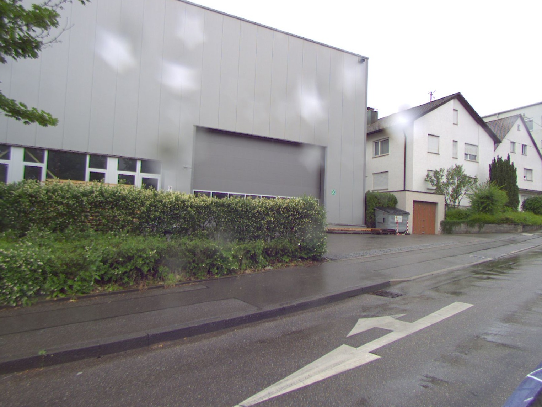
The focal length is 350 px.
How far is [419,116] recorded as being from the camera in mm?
27319

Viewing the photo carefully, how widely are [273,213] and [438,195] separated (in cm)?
1942

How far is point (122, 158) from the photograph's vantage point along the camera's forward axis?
629 inches

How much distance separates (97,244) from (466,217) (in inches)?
949

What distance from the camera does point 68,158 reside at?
14896 mm

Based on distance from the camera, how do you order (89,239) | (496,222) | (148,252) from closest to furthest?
(148,252) < (89,239) < (496,222)

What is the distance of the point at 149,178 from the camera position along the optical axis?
18.7 metres

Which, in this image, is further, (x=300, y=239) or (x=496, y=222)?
(x=496, y=222)

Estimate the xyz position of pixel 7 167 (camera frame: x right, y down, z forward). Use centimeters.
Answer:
(-1067, -142, 1382)

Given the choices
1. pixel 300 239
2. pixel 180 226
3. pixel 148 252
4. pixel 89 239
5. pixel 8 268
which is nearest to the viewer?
pixel 8 268

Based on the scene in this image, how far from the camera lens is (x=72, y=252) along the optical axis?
5.75m

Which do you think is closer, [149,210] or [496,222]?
[149,210]

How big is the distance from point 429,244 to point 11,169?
17015 millimetres

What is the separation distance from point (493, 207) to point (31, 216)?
25.3 meters

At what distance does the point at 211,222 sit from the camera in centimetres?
850

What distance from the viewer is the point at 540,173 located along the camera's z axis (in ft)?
142

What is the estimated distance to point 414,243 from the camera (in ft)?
47.6

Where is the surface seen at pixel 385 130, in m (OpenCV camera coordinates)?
(9.48, -5.84, 29.68)

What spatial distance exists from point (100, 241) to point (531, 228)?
83.1 ft

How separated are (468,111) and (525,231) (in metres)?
12.8

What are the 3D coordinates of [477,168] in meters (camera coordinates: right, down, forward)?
(17.54, -2.87, 30.80)

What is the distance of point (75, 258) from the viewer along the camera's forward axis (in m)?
5.50
